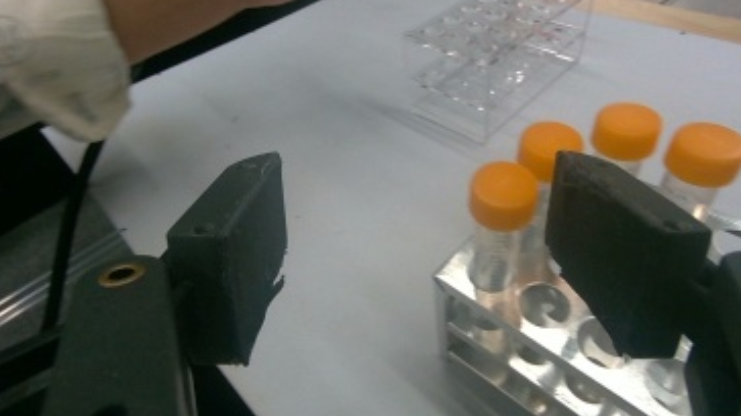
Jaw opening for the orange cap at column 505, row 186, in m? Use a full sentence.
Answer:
The width of the orange cap at column 505, row 186 is 0.019 metres.
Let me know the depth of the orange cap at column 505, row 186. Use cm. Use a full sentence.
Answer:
The orange cap at column 505, row 186 lies at roughly 13.6 centimetres from the camera.
